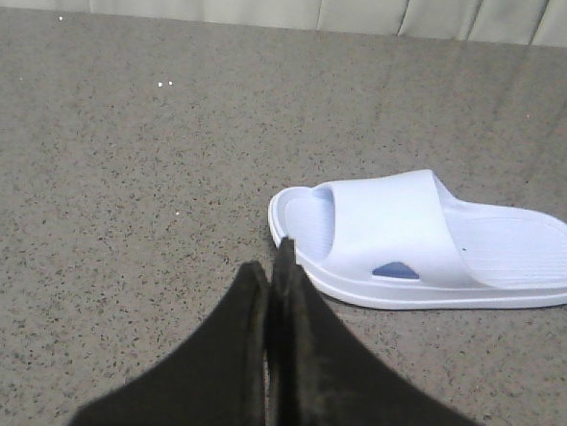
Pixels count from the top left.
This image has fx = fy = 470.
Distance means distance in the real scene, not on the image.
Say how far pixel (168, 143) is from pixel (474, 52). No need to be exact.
0.45 metres
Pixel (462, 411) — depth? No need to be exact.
0.29 metres
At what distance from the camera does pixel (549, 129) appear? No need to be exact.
0.52 metres
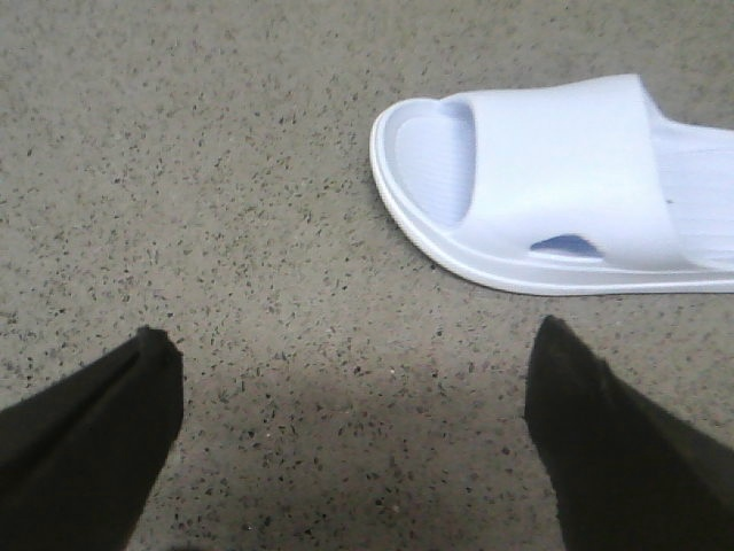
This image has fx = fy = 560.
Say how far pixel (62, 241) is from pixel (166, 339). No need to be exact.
0.20 metres
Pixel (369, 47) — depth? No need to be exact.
0.34 metres
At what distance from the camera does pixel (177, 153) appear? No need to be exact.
0.29 metres
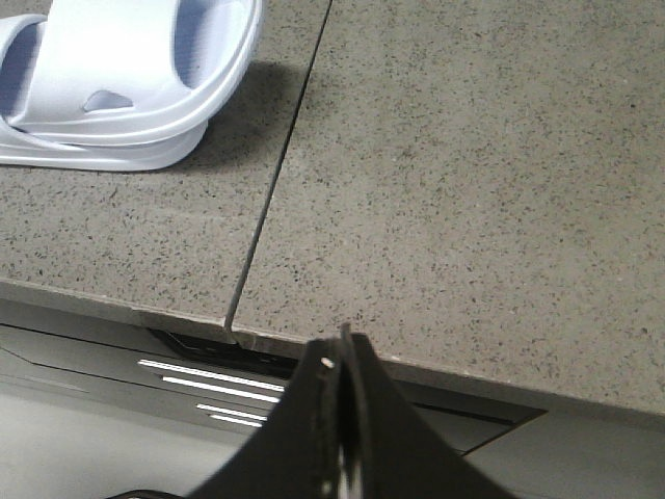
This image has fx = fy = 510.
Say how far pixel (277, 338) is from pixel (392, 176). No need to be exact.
0.13 metres
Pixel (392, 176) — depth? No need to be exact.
0.35 metres
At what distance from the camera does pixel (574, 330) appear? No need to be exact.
0.29 metres
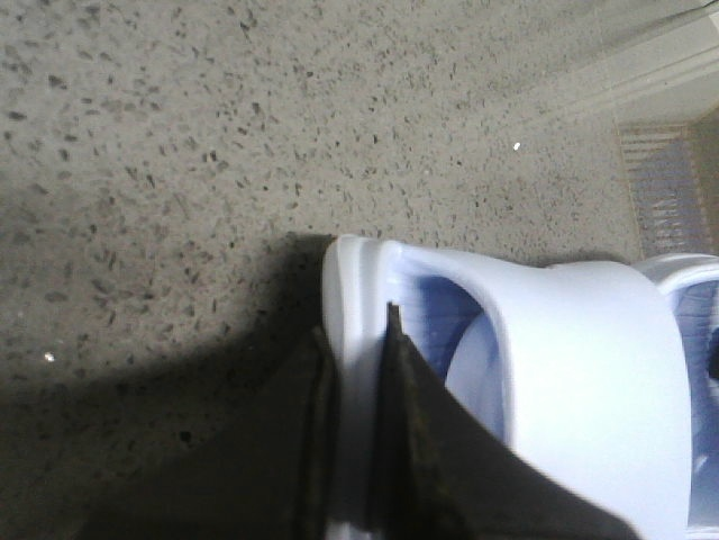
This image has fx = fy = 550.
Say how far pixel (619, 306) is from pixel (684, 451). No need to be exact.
0.05 metres
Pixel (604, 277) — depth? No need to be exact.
0.20 metres
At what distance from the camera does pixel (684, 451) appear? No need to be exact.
0.18 metres
